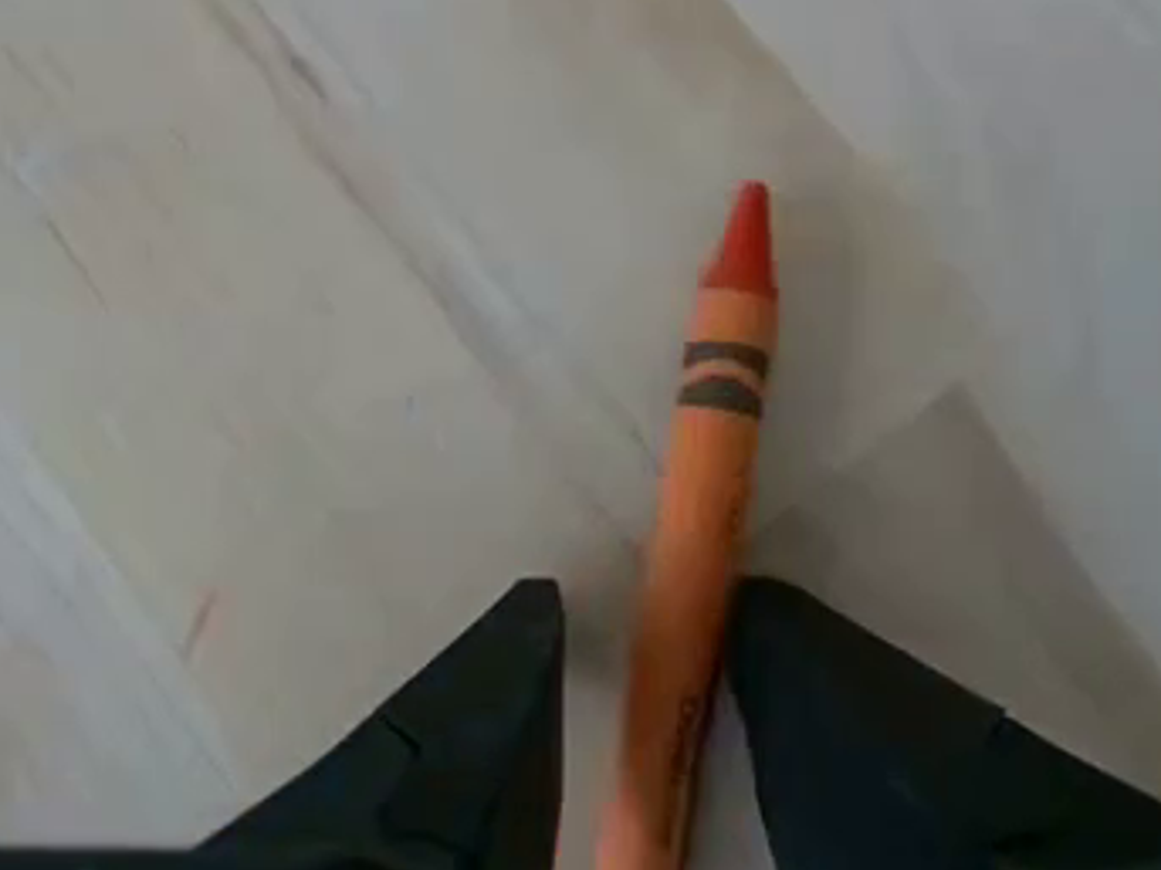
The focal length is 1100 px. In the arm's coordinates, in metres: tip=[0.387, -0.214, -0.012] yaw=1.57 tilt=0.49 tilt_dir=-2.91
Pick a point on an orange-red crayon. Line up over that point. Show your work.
Orange-red crayon: at (688, 472)
Spot straight below the gripper: (670, 636)
Offset right in the image ≈ 0.002 m
Offset up in the image ≈ 0.015 m
Image right, in the arm's axes = (cos(yaw), sin(yaw)) = (cos(1.57), sin(1.57)) = (0.001, 1.000)
Image up, in the arm's axes = (-sin(yaw), cos(yaw)) = (-1.000, 0.001)
Move = offset right · image right + offset up · image up = 0.002 · (0.001, 1.000) + 0.015 · (-1.000, 0.001) = (-0.015, 0.002) m
Target = tip + move = (0.387, -0.214) + (-0.015, 0.002) = (0.372, -0.212) m
Distance to move = √((-0.015)² + 0.002²) = 0.015 m
Lined up before the move (within 0.02 m)? 0.015 < 0.02, so yes
